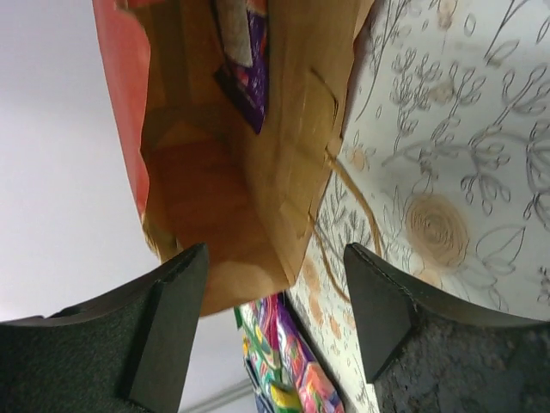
Prompt: Tell me the sideways distance I'd have to cover to line up with the purple packet @ x=241, y=19. Report lengths in mm. Reply in plain English.
Response: Close to 29mm left.

Prompt: does the bag @ x=222, y=185 fall within 800mm of gripper tips
True or false?
Response: True

Prompt: What's the approach distance from the fingertips to the purple packet @ x=241, y=19, in mm? Reply in plain English.
Response: 211mm forward.

